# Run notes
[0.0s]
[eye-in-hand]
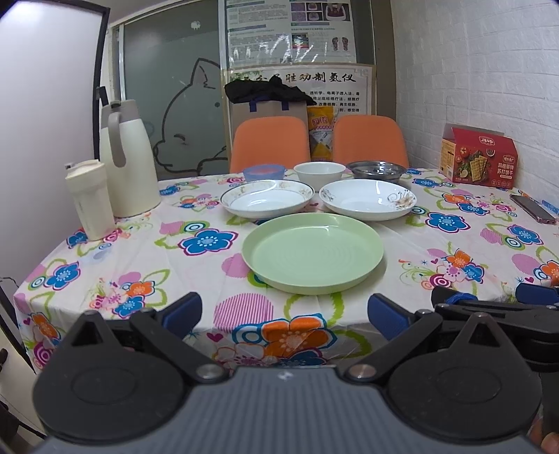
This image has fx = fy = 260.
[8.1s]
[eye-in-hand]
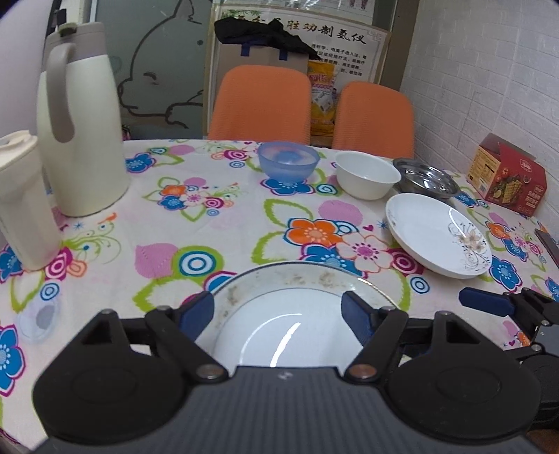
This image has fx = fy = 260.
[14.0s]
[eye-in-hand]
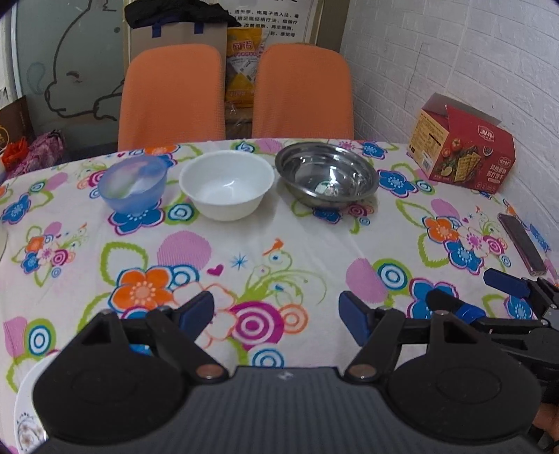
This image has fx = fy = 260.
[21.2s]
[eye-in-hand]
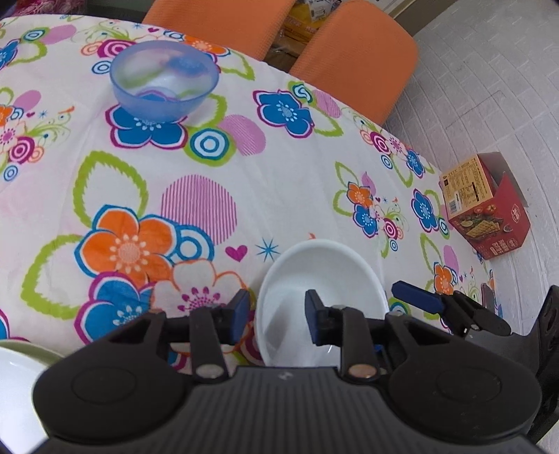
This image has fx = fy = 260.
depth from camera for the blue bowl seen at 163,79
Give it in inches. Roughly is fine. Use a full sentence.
In camera coordinates, the blue bowl seen at 163,79 has a depth of 9 in.
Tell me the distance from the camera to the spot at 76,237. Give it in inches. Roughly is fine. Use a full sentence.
Seen from the camera, the spot at 76,237 lies at a depth of 5 in.
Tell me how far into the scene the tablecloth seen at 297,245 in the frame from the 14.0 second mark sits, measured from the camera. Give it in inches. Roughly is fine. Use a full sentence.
The z-distance from the camera to the tablecloth seen at 297,245 in the frame from the 14.0 second mark is 12 in.
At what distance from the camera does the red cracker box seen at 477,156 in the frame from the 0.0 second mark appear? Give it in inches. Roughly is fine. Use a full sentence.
The camera is separated from the red cracker box seen at 477,156 in the frame from the 0.0 second mark by 23 in.
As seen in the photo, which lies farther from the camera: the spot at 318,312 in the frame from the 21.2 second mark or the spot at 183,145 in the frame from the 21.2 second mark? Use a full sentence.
As for the spot at 318,312 in the frame from the 21.2 second mark and the spot at 183,145 in the frame from the 21.2 second mark, the farther away is the spot at 183,145 in the frame from the 21.2 second mark.
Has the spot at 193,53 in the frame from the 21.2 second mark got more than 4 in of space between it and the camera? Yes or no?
Yes.
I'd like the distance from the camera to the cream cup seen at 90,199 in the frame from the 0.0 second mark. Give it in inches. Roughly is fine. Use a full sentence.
Relative to the camera, the cream cup seen at 90,199 in the frame from the 0.0 second mark sits at a depth of 15 in.
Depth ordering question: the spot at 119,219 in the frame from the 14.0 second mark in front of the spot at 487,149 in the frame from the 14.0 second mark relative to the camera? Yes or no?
Yes.
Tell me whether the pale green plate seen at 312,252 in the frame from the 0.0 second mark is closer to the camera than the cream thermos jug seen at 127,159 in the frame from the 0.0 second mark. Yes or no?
Yes.
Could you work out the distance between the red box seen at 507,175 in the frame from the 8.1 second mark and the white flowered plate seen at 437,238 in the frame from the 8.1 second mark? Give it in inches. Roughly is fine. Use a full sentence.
The Euclidean distance from the red box seen at 507,175 in the frame from the 8.1 second mark to the white flowered plate seen at 437,238 in the frame from the 8.1 second mark measures 15 in.
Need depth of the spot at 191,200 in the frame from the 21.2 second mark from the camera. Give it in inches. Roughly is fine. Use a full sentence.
The distance between the lens and the spot at 191,200 in the frame from the 21.2 second mark is 8 in.
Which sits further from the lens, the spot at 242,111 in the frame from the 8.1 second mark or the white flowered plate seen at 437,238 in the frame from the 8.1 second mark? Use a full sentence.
In terms of distance to the camera, between the white flowered plate seen at 437,238 in the frame from the 8.1 second mark and the spot at 242,111 in the frame from the 8.1 second mark the larger belongs to the spot at 242,111 in the frame from the 8.1 second mark.
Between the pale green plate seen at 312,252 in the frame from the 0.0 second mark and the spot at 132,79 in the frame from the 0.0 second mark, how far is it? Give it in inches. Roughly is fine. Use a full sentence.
The spot at 132,79 in the frame from the 0.0 second mark and the pale green plate seen at 312,252 in the frame from the 0.0 second mark are 78 in apart.
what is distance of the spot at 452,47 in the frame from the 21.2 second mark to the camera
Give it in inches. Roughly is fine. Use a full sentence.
The distance from the camera to the spot at 452,47 in the frame from the 21.2 second mark is 28 in.
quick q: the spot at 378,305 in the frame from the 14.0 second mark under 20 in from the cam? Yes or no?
Yes.
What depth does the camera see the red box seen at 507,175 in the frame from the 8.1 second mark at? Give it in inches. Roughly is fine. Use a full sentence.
The red box seen at 507,175 in the frame from the 8.1 second mark sits 19 in from the camera.
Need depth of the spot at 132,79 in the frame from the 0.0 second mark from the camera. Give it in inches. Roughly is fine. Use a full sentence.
The distance from the camera to the spot at 132,79 in the frame from the 0.0 second mark comes out to 56 in.
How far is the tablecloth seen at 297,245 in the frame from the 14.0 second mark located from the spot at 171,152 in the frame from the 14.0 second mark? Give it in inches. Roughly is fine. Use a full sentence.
The tablecloth seen at 297,245 in the frame from the 14.0 second mark and the spot at 171,152 in the frame from the 14.0 second mark are 12 in apart.
